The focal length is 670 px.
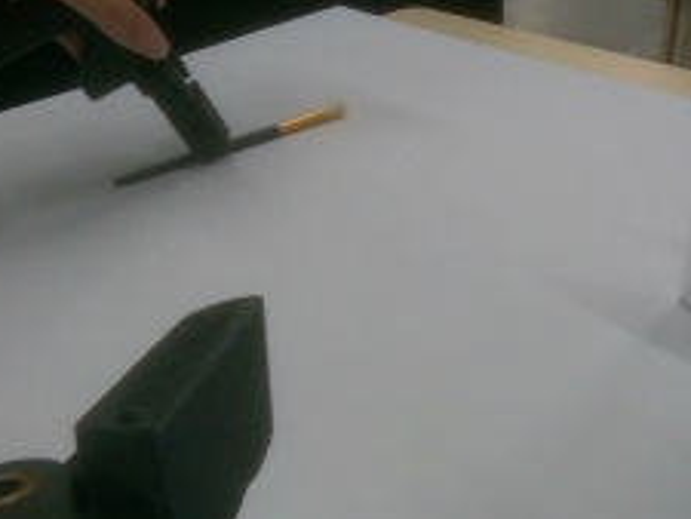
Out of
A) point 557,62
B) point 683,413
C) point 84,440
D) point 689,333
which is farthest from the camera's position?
point 557,62

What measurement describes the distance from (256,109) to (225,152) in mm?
70

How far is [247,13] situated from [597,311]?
1.22m

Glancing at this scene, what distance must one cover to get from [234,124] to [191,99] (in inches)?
2.52

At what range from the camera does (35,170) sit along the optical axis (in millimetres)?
456

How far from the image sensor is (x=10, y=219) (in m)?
0.41

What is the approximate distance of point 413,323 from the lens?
280 millimetres

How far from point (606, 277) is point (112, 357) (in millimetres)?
214

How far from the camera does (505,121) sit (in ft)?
1.39

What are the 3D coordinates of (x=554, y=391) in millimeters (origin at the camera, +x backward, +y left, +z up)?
(-236, -77, -48)

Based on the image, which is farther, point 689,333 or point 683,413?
point 689,333

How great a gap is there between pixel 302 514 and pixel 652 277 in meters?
0.18

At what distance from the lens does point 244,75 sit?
1.794 ft

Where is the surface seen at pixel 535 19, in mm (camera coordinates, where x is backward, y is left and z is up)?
(-2320, -674, 843)

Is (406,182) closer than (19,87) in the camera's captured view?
Yes

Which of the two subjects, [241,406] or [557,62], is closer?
[241,406]

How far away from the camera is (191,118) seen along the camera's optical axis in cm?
41.4

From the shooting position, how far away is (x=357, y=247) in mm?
332

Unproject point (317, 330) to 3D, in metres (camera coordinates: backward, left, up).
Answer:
(-0.286, 0.011, -0.030)

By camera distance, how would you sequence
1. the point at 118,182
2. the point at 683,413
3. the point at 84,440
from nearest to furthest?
1. the point at 84,440
2. the point at 683,413
3. the point at 118,182

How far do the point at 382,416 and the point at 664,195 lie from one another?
0.651ft

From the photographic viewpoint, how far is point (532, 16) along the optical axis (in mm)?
2331

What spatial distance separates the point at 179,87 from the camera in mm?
403
